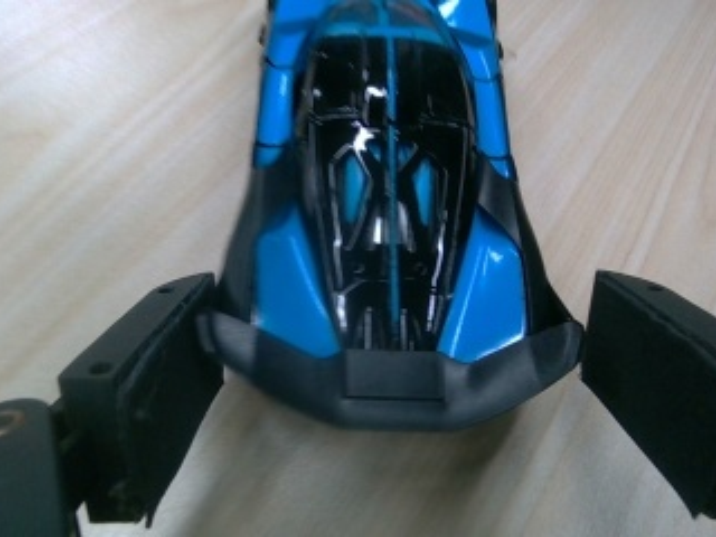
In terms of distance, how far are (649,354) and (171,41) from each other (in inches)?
6.36

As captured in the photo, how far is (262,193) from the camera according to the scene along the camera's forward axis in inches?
4.07

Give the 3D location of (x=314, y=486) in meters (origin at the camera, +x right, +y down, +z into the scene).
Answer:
(-0.010, 0.048, 0.105)

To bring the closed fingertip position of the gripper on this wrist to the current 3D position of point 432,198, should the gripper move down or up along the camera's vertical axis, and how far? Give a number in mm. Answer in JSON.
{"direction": "up", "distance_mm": 22}

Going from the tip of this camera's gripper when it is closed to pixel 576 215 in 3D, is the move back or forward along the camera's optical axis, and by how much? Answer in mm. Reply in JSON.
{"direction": "forward", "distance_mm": 27}

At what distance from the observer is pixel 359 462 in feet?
0.355

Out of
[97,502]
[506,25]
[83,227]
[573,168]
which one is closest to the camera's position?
[97,502]

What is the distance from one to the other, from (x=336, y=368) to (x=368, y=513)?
0.040m

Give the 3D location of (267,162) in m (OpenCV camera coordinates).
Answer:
(-0.020, -0.024, 0.108)

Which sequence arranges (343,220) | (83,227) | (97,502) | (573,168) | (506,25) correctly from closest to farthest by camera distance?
(97,502)
(343,220)
(83,227)
(573,168)
(506,25)

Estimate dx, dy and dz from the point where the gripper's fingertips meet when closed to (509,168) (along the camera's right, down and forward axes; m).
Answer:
(0.026, -0.031, 0.001)

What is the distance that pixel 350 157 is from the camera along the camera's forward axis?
10.5 centimetres

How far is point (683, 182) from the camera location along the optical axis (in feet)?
0.488

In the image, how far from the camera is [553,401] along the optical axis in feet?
0.385

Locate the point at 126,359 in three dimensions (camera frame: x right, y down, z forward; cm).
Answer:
(-3.0, 1.2, 6.2)

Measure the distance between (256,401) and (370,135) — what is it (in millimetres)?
66

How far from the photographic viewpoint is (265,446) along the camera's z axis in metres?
0.108

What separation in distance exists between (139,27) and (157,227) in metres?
0.078

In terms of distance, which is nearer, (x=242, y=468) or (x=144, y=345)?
(x=144, y=345)

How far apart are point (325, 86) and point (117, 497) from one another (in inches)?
3.56

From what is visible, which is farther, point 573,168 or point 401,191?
point 573,168

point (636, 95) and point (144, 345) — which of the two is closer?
point (144, 345)

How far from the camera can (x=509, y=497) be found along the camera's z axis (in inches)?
4.23

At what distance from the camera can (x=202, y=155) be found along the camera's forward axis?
0.140 metres

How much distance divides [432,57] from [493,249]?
5.1 centimetres

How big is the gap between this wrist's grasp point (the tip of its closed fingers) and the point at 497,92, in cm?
6.2

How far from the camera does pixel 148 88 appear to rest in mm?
149
